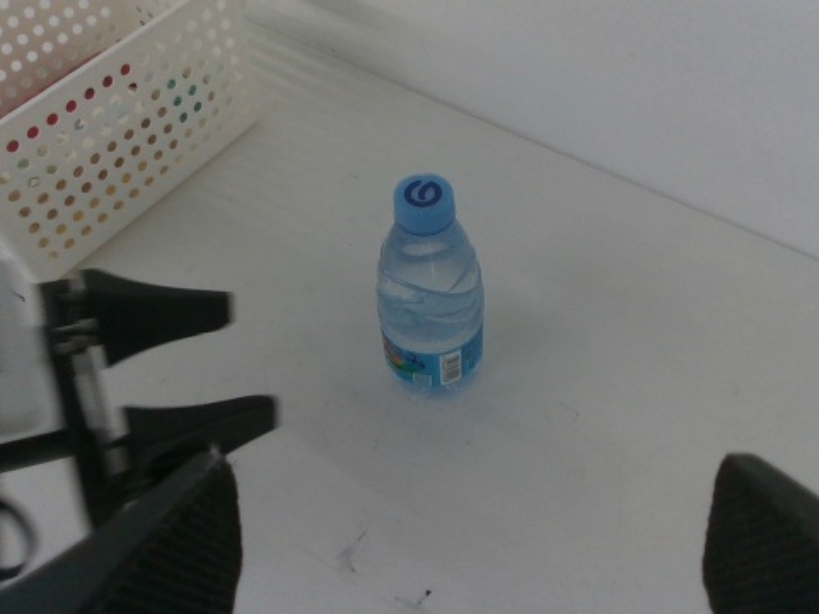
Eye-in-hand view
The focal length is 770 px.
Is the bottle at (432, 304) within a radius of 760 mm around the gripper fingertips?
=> yes
